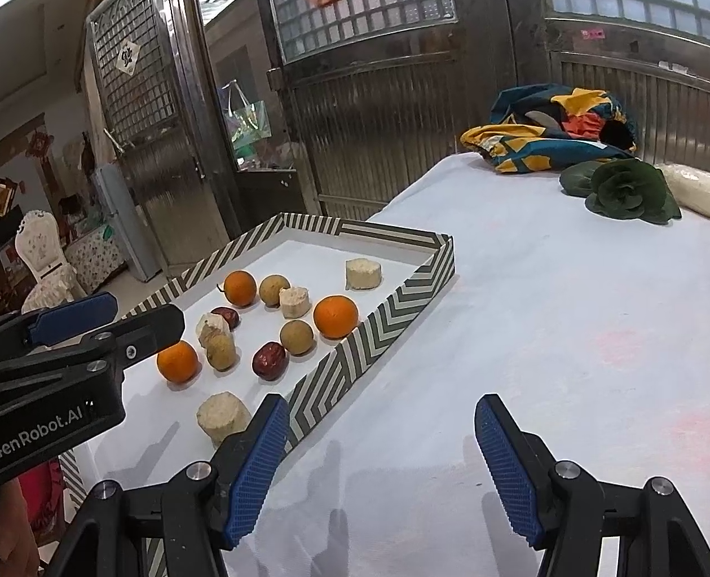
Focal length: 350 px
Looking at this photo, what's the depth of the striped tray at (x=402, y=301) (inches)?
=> approx. 9.2 inches
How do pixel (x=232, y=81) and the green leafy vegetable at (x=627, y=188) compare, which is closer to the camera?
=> the green leafy vegetable at (x=627, y=188)
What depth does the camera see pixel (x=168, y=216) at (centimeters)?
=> approx. 203.3 centimeters
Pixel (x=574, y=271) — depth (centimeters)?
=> approx. 26.5 centimeters
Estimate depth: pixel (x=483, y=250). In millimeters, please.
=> approx. 321 millimeters
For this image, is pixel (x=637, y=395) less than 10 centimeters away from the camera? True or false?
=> false
